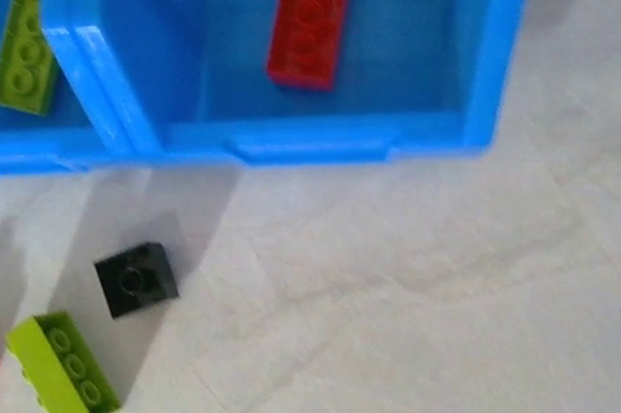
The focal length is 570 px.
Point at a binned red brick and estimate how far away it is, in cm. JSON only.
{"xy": [310, 16], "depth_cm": 27.4}
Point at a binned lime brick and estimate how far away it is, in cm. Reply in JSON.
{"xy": [23, 49], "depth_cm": 30.4}
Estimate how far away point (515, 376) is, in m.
0.278
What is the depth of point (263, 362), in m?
0.297
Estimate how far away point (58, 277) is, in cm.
31.5
